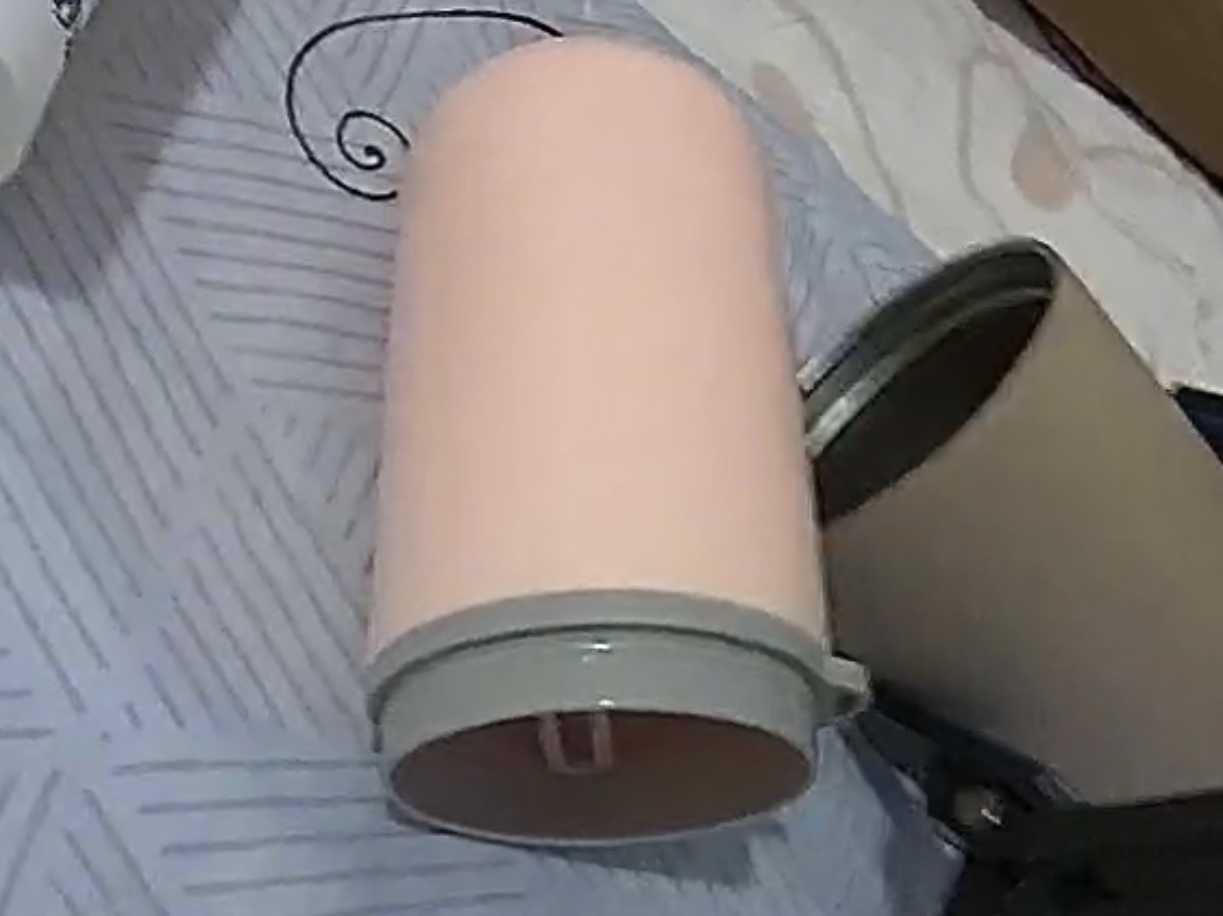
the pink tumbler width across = 5.9 cm
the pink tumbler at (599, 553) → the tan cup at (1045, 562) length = 8.7 cm
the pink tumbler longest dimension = 11.7 cm
